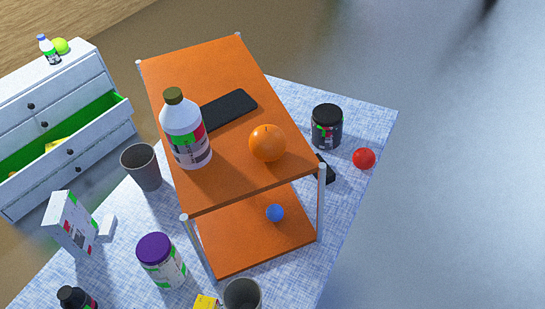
In this image, the depth of the block seen at (107,226) is roughly 94.9cm.
Of the bottle seen at (184,130) and the phone seen at (227,109), the one nearer the lens is the bottle.
The ball seen at (274,212) sits 89.4cm from the camera.
